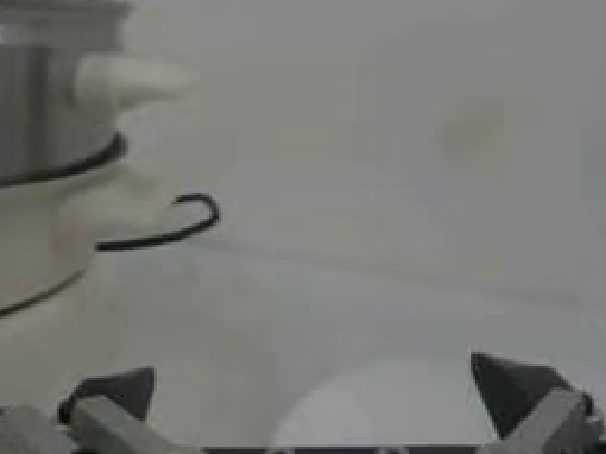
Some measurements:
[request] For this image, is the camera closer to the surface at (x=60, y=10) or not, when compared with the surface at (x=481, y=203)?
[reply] yes
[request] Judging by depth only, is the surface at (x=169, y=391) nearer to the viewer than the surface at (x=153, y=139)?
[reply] yes
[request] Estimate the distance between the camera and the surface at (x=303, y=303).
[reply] 0.629m
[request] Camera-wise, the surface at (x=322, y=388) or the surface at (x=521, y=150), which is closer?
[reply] the surface at (x=322, y=388)
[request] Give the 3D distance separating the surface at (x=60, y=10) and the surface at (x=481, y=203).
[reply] 0.480m
